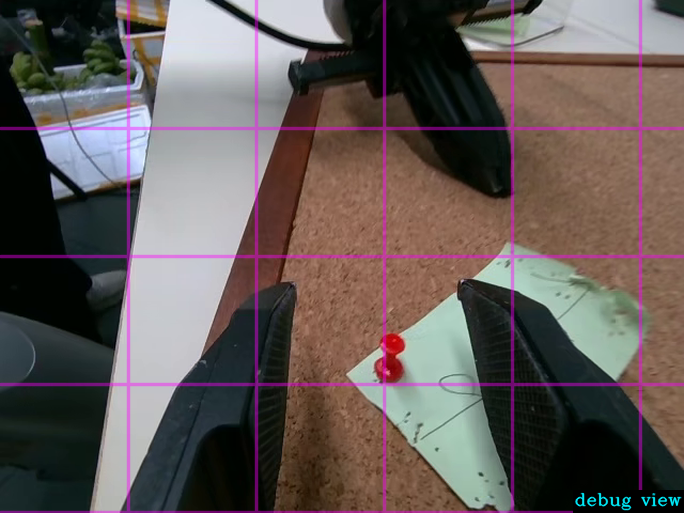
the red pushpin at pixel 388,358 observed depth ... 11.9 centimetres
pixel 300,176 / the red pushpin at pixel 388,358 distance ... 10.3 centimetres
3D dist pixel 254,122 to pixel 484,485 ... 20.7 centimetres
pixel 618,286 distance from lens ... 14.6 centimetres
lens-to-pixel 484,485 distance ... 10.0 centimetres
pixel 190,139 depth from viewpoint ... 22.5 centimetres
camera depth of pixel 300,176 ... 19.2 centimetres
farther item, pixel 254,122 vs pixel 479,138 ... pixel 254,122
